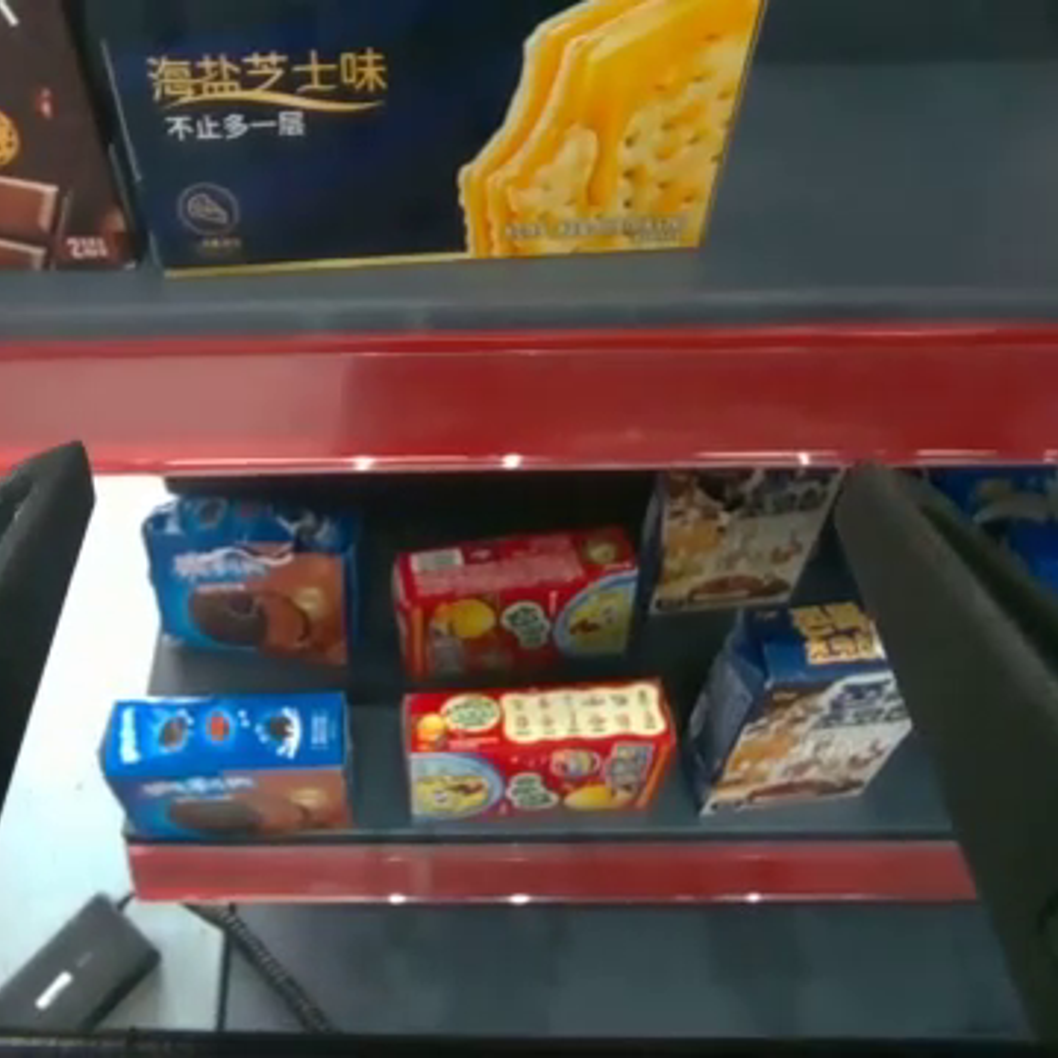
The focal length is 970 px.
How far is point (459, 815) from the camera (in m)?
0.527
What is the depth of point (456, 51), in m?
0.209
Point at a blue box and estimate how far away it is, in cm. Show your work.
Position in the image: (221, 765)
Edges: (101, 769), (345, 763)
Span in pixels = sqrt((345 - 101)^2 + (769 - 763)^2) = 244 px
Physical span ≈ 12.3 cm
Depth = focal length * physical span / span in pixels = 970 * 12.3 / 244 = 48.9 cm
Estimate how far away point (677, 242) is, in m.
0.251
